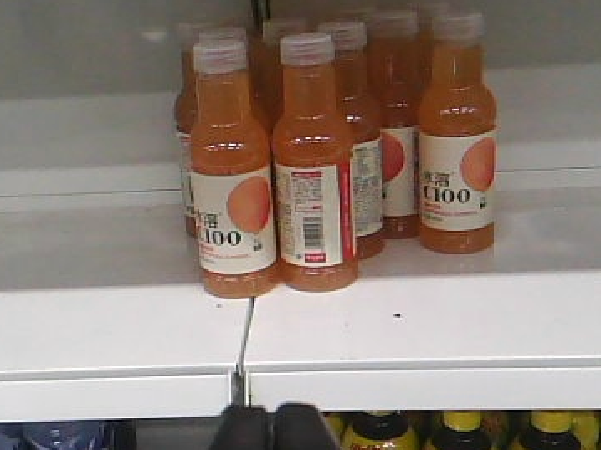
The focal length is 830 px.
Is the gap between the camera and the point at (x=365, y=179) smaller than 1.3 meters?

Yep.

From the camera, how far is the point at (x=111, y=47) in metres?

About 0.825 meters.

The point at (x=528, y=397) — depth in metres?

About 0.548 meters.

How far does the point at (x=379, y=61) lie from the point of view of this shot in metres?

About 0.704 meters.

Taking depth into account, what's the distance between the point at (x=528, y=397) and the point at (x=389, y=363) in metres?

About 0.093 meters.

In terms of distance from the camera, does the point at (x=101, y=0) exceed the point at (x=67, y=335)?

Yep.

